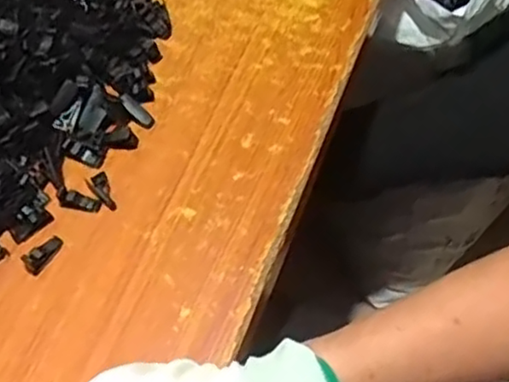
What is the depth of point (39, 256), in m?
0.460
